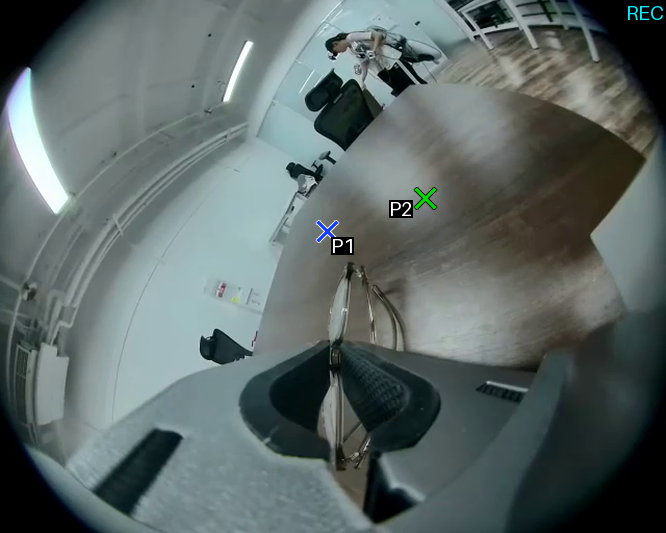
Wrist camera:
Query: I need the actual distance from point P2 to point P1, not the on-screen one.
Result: Around 0.22 m, point to point.
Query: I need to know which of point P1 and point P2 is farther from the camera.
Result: Point P1 is deeper.
